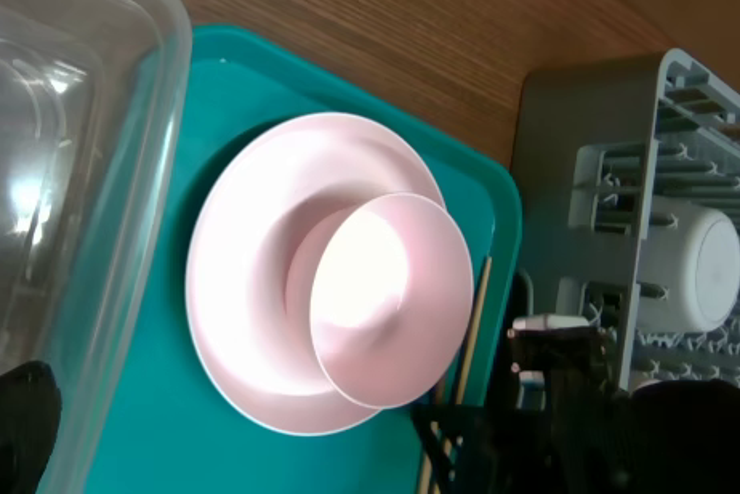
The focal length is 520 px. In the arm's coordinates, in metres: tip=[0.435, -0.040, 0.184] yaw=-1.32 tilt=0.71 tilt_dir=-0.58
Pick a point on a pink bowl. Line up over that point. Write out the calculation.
Pink bowl: at (391, 299)
Going straight down, the gripper lands at: (101, 271)
Offset right in the image ~ 0.182 m
Offset up in the image ~ -0.028 m
Image right, in the arm's axes = (cos(yaw), sin(yaw)) = (cos(-1.32), sin(-1.32)) = (0.248, -0.969)
Image up, in the arm's axes = (-sin(yaw), cos(yaw)) = (0.969, 0.248)
Move = offset right * image right + offset up * image up = 0.182 * (0.248, -0.969) + (-0.028) * (0.969, 0.248) = (0.018, -0.183) m
Goal = tip + move = (0.435, -0.040) + (0.018, -0.183) = (0.453, -0.223) m
Distance to move = sqrt(0.018**2 + (-0.183)**2) = 0.184 m
Lined up to begin with (within 0.02 m)? 0.184 >= 0.02, so no
